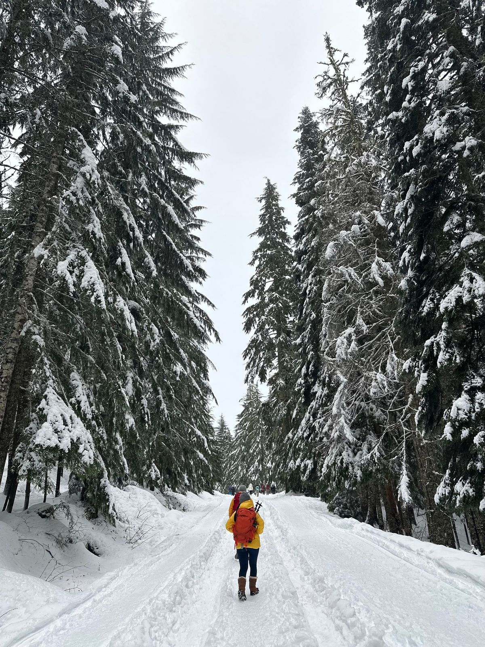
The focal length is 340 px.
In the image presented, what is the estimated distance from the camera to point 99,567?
668 cm

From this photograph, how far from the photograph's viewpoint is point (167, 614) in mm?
4238

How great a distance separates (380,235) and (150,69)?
9382mm

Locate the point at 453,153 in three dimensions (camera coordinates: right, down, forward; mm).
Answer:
(3725, -3011, 6020)

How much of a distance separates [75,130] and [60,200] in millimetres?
1802

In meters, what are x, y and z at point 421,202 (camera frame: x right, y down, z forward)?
(3.33, -2.25, 6.32)

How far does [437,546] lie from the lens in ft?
21.1

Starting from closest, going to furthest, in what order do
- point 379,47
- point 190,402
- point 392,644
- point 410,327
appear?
point 392,644 < point 410,327 < point 379,47 < point 190,402

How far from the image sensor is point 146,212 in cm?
1094

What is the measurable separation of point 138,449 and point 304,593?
18.7ft

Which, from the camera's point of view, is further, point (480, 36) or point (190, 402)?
point (190, 402)

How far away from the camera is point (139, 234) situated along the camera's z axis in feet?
29.2

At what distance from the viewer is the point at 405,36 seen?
23.7ft

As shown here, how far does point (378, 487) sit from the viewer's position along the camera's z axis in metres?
10.8

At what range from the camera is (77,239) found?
23.1 feet

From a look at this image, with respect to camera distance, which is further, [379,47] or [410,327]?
[379,47]

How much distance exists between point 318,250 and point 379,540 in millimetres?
10496

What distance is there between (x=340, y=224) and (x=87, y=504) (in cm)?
1096

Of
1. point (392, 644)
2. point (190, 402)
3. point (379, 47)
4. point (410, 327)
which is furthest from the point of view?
point (190, 402)

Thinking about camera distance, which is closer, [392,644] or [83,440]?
[392,644]

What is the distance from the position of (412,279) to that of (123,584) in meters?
7.41

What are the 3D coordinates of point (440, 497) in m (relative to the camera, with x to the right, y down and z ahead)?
(3.15, 2.76, 5.41)

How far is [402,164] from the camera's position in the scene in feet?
23.4
